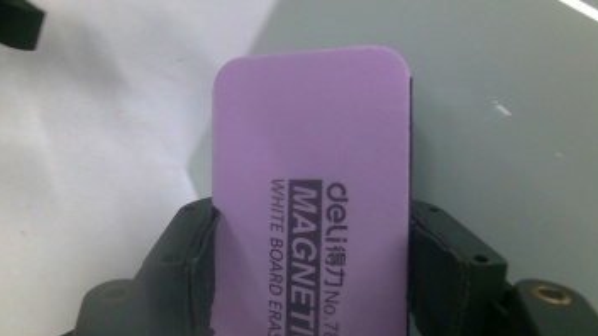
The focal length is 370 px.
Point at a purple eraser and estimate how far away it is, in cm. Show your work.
Location: (310, 184)
Edges: (219, 226), (407, 228)
Size in the image = √((407 - 219)² + (228 - 226)²) = 188 px
True size ≈ 4.1 cm
Depth = focal length · true size / size in the image = 370 · 4.1 / 188 = 8.1 cm
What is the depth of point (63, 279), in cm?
15.7
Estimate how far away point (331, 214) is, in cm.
7.9
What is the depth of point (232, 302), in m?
0.084
